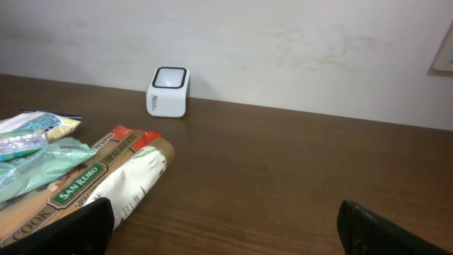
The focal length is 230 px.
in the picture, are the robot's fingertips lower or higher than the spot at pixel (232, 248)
higher
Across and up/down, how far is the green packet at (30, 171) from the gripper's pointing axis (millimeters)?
237 mm left; 93 mm down
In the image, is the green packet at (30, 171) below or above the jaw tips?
above
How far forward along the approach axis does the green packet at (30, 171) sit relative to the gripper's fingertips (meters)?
0.16 m
